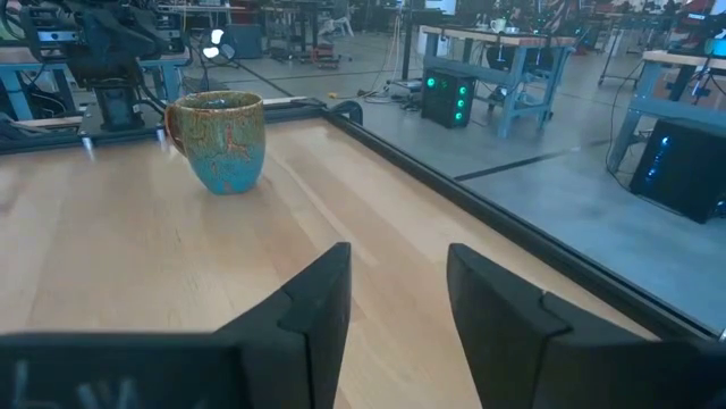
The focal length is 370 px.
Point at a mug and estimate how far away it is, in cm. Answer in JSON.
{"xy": [212, 119], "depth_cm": 40.8}
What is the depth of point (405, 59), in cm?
411.2
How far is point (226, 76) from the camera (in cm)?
392.8
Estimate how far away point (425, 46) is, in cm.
369.4
